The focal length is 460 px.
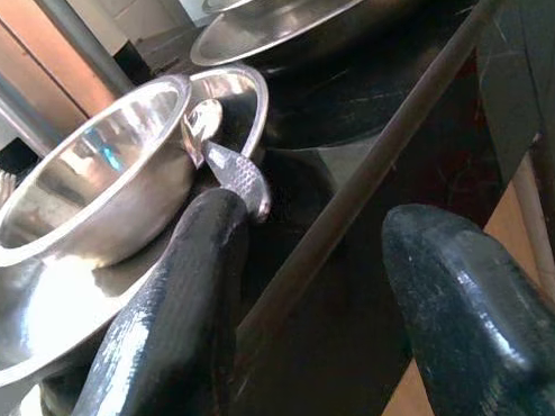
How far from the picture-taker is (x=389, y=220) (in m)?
0.096

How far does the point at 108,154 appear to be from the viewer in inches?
9.49

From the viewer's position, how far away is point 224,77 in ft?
0.700

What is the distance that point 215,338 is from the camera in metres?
0.061

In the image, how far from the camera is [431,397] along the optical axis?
3.05 inches

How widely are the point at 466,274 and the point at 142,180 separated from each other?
0.136 meters

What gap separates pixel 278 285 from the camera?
0.146 metres

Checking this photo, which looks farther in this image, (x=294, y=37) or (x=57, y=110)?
(x=57, y=110)

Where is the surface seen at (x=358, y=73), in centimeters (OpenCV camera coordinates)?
(4.2, -6.9, 23.1)

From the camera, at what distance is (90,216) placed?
0.544 feet

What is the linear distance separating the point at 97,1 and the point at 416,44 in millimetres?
351

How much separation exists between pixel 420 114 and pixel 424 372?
13.3 cm

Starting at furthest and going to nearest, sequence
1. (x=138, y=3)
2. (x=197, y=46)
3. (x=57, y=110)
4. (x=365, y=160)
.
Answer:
1. (x=138, y=3)
2. (x=57, y=110)
3. (x=197, y=46)
4. (x=365, y=160)

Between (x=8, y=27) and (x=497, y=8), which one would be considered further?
(x=8, y=27)

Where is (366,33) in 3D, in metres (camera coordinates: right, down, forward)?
(0.045, -0.089, 0.229)

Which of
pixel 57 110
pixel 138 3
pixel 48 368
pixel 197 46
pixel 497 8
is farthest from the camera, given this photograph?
pixel 138 3

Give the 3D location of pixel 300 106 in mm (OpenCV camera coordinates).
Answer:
(12, -53, 234)

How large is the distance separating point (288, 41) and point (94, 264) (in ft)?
0.467

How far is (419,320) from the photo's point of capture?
3.17 inches

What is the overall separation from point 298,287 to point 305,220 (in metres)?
0.029

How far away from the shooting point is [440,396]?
0.074m

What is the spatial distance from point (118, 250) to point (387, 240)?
131mm

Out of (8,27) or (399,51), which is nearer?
(399,51)
